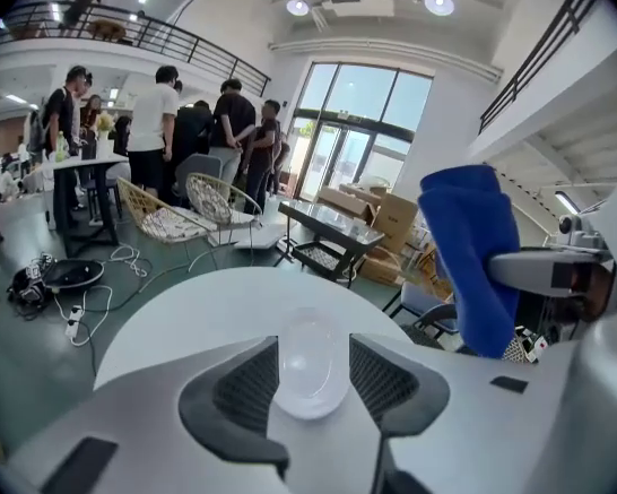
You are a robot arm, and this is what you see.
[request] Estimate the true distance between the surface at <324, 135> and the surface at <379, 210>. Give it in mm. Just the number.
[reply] 3085
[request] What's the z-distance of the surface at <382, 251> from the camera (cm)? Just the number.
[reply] 250.5
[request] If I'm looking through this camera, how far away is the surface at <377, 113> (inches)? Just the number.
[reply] 135.9
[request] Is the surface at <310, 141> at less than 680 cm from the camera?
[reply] yep
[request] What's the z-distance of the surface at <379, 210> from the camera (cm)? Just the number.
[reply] 259.6
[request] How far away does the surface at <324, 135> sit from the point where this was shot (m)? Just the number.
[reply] 4.256
